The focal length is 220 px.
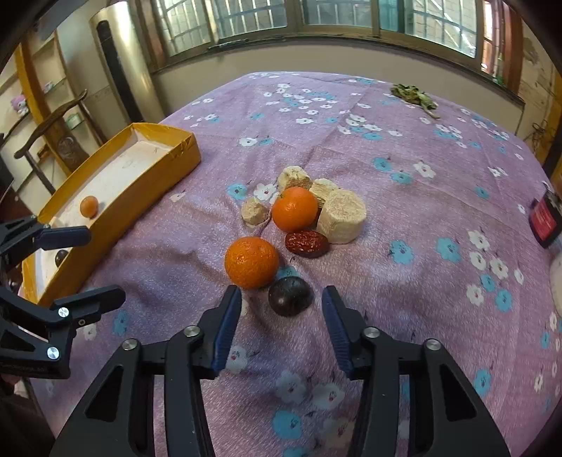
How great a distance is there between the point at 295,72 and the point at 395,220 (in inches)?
22.00

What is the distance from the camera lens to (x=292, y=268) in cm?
15.1

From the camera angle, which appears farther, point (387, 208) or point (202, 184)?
point (202, 184)

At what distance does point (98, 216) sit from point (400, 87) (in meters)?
0.59

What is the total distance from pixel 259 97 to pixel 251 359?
440 millimetres

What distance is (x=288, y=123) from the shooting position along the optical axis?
287mm

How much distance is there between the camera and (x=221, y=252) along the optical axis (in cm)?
16.6

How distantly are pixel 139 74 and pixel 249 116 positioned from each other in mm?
1733

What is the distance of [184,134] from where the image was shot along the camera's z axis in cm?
23.9

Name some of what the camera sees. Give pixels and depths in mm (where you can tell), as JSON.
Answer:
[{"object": "dark plum", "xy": [61, 257]}, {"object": "red date", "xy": [306, 243], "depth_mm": 147}]

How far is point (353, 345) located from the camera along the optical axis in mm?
70

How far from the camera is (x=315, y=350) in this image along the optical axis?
0.12m

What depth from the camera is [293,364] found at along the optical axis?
112mm

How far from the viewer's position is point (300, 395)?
0.327 feet

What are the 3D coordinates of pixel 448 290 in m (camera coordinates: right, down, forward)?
(0.126, 0.042, 0.120)

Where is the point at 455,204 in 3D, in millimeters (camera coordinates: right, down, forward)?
(179, -30, 164)

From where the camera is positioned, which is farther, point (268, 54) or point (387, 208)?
point (268, 54)

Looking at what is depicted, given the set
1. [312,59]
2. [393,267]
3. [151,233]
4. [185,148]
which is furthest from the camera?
[312,59]
